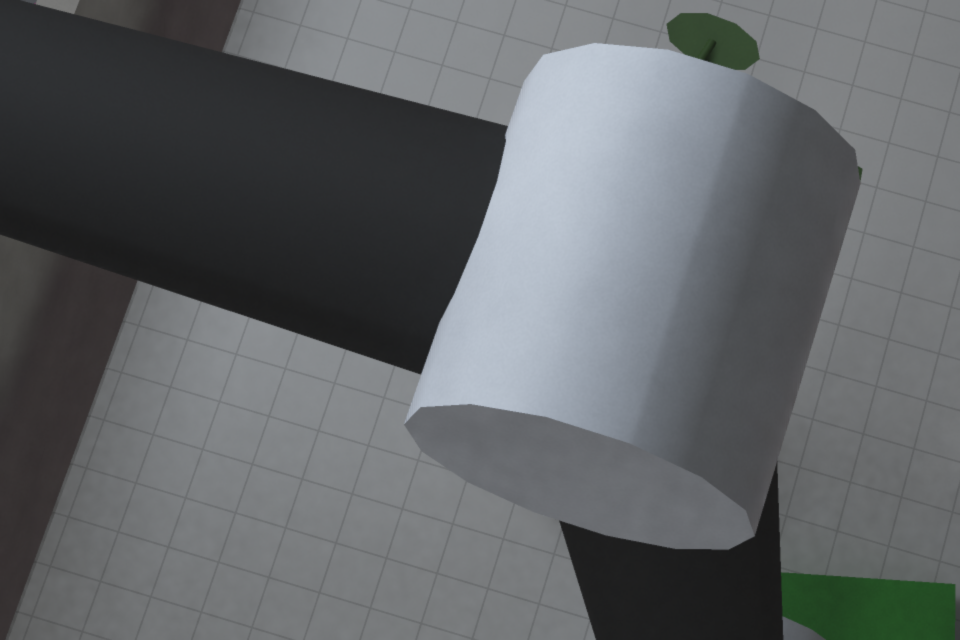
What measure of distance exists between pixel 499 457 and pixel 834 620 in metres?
0.669

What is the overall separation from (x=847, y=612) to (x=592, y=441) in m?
0.705

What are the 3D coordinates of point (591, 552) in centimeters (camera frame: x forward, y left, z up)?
(80.7, -3.4, -7.2)

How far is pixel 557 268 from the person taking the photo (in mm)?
641

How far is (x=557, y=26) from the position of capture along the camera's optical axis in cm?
143.6

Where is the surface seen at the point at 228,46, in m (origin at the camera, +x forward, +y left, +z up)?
(1.431, 0.138, 0.150)

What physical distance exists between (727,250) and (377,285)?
0.327ft

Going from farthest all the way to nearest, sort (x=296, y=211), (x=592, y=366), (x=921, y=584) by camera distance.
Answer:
1. (x=921, y=584)
2. (x=296, y=211)
3. (x=592, y=366)

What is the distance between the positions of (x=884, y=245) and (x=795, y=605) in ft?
0.690

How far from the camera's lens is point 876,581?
51.71 inches

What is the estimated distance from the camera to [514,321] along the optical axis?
63.9 cm

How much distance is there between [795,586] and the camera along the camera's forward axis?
1312 millimetres

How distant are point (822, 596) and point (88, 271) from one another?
452mm

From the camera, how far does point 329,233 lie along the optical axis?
69.6cm

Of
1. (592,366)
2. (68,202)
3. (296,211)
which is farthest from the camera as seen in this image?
(68,202)

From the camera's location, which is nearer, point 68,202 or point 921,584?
point 68,202

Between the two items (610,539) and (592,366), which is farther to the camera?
(610,539)

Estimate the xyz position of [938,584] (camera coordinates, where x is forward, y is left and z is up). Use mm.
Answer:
(1313, -230, -133)

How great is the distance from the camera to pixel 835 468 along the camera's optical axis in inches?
53.38

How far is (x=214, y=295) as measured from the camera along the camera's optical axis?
74.0cm

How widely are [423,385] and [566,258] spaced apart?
52 mm

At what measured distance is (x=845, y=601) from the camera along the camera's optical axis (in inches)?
51.58
